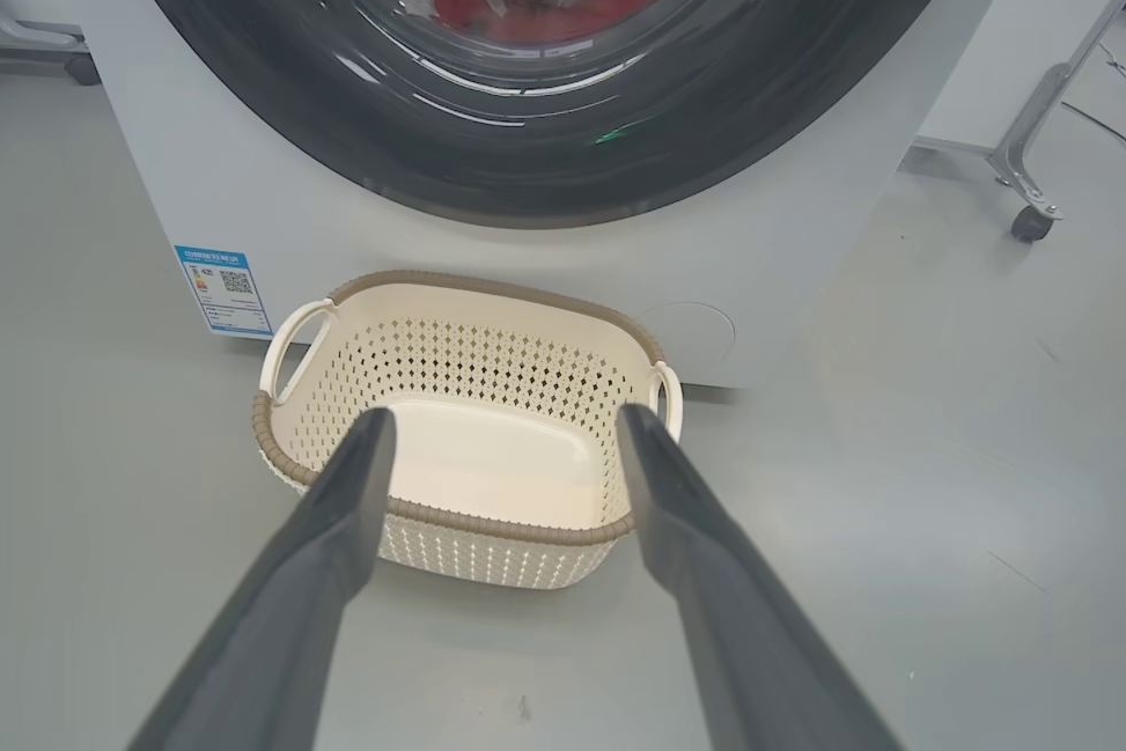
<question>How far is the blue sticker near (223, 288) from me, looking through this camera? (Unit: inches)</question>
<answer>18.4 inches.</answer>
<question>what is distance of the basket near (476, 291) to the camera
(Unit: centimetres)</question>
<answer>43.7 centimetres.</answer>
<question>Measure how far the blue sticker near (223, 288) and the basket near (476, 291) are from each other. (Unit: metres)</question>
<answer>0.214 metres.</answer>
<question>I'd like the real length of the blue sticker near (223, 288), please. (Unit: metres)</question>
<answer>0.085 metres.</answer>
